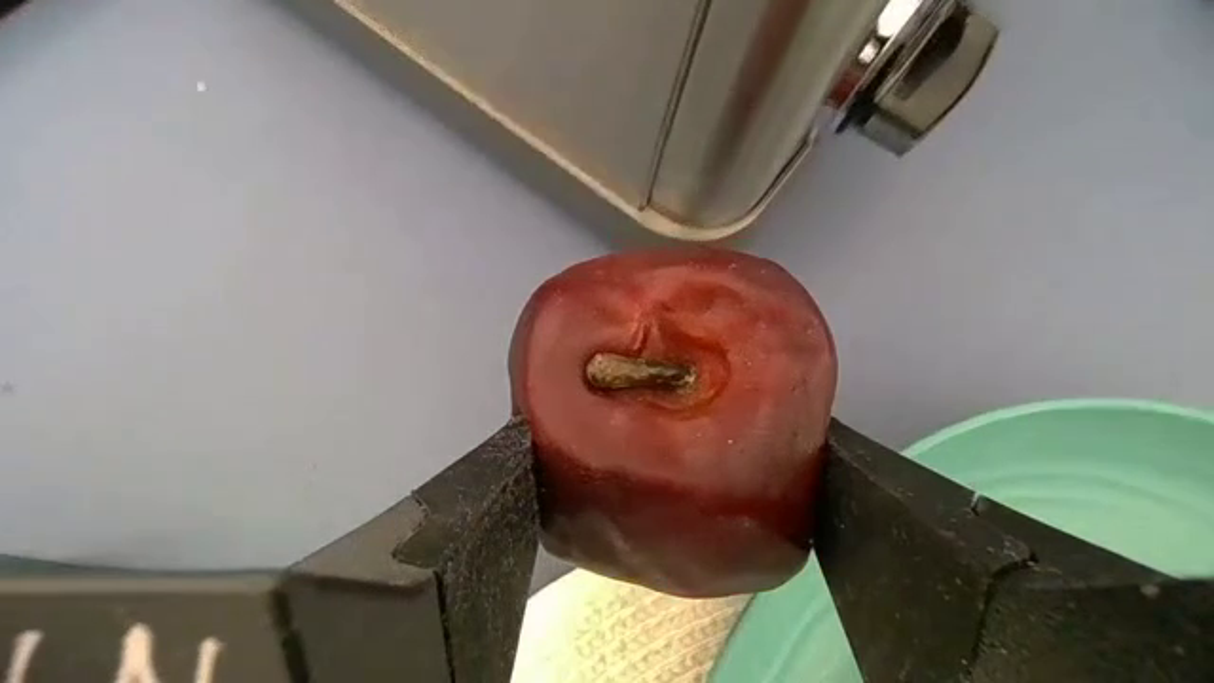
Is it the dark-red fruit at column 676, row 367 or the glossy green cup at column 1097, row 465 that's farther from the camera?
The glossy green cup

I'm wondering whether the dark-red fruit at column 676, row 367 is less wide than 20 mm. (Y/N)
N

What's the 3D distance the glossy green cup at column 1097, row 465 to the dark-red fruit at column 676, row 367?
166 mm

